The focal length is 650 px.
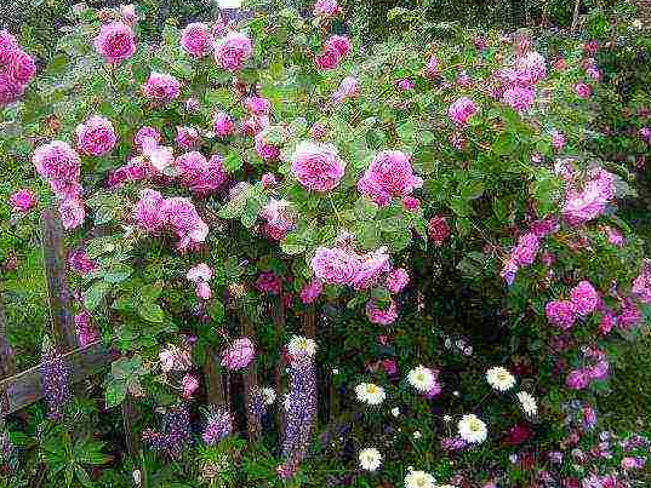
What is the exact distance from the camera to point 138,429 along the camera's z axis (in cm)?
216

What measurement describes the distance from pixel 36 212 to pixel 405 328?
1485 mm

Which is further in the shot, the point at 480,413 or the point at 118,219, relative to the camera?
the point at 480,413

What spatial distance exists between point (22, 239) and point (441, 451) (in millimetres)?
2606

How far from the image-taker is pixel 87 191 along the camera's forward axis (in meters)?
1.93

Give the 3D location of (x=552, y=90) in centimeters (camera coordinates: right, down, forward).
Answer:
(94, -64, 274)

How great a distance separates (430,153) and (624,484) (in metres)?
1.58

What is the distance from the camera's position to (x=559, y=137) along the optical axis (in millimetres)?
2367

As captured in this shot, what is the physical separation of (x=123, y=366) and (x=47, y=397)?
317mm

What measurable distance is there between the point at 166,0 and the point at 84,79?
22.4m

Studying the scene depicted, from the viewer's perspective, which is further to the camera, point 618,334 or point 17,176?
point 17,176

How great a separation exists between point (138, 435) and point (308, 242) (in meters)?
1.04

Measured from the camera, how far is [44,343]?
5.73ft

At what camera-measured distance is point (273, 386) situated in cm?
254

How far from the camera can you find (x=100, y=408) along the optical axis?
90.8 inches

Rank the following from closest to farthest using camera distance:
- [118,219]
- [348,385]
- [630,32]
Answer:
1. [118,219]
2. [348,385]
3. [630,32]

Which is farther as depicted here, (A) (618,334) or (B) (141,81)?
(A) (618,334)

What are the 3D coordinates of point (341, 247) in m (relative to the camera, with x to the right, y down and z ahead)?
(0.04, 0.01, 1.53)

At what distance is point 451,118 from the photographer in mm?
2152

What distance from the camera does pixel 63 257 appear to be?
75.1 inches

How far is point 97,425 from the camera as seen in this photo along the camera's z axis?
2.26m

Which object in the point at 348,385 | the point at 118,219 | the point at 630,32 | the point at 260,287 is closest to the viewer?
the point at 118,219

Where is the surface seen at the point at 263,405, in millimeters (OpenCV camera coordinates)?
(-219, 571, 2306)
